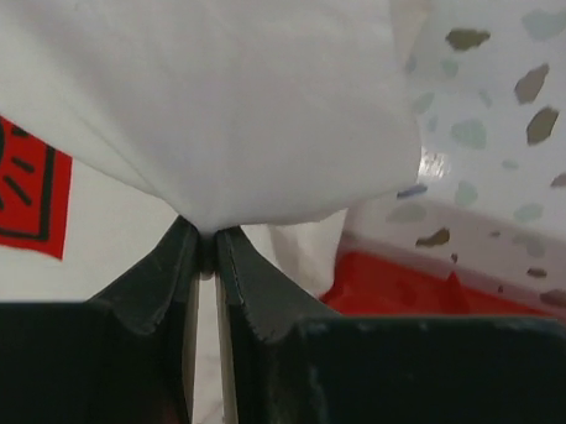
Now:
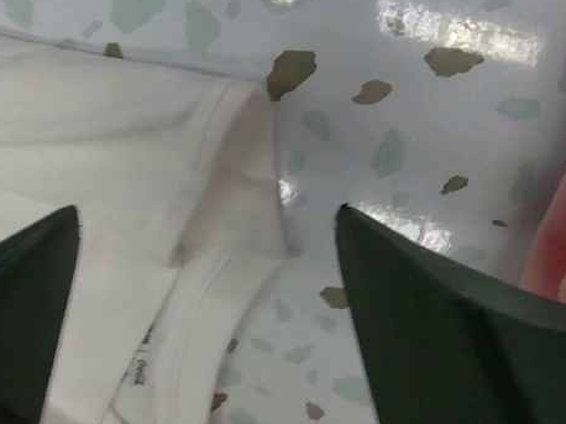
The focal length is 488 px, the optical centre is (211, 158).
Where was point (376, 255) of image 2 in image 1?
on the gripper
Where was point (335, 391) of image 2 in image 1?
[454, 138]
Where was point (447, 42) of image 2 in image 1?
out of view
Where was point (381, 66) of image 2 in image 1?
out of view
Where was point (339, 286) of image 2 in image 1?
[464, 28]
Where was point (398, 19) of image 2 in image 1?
out of view
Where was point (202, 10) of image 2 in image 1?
out of view
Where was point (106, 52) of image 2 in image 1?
out of view
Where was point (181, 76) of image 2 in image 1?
out of view
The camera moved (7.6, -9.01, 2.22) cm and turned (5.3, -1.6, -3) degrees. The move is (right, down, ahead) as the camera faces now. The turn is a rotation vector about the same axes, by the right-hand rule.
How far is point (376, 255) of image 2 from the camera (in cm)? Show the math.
Same point in image 1: it moves with the camera, so can't triangulate
Depth by eye ~ 11.4 cm
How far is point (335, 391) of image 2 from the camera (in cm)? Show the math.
Same point in image 1: (454, 138)
Lens distortion: small
With the camera's turn undone = (454, 138) rotated by (-5.3, 1.6, 3) degrees = (471, 197)
Parallax in y = 197 - 391 = -194 px
Pixels from centre = 197 - 158 = 39 px
Depth = (focal length * move down - pixels from centre * move ahead) / parallax = (488 * (-9.01) - 39 * 2.22) / (-194) = (-4396.88 - 86.58) / (-194) = -4483.46 / (-194) = 23.1 cm
